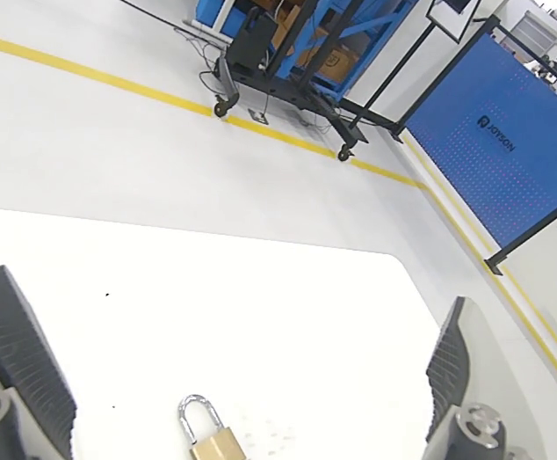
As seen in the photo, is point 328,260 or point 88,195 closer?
point 328,260

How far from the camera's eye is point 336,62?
314.7 centimetres

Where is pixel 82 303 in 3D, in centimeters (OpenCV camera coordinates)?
(-18.2, 6.7, 37.4)

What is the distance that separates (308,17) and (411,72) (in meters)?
1.23

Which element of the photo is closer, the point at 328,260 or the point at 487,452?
the point at 487,452

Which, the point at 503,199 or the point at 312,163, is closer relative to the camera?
the point at 312,163

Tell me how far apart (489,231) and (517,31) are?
1.72 meters

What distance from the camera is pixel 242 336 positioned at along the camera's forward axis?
45.9 centimetres

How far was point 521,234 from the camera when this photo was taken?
309.3 cm

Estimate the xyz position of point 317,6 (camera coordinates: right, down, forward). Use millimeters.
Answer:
(238, -1374, 2763)

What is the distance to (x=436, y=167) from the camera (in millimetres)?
3688

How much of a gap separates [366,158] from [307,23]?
97.4cm

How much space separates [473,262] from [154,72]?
2447 millimetres

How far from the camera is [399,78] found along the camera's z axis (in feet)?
11.44

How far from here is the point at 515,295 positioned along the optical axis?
121.38 inches

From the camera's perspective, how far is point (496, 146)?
130.46 inches

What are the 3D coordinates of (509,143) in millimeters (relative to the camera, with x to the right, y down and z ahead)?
(1697, -628, 3253)

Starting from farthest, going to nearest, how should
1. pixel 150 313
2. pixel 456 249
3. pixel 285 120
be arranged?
pixel 456 249
pixel 285 120
pixel 150 313

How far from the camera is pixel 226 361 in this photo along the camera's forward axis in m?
0.42

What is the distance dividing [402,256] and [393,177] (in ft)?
3.08

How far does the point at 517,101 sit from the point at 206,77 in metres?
2.27

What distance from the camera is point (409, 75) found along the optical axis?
3509 mm

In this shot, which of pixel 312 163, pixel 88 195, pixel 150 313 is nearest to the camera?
pixel 150 313
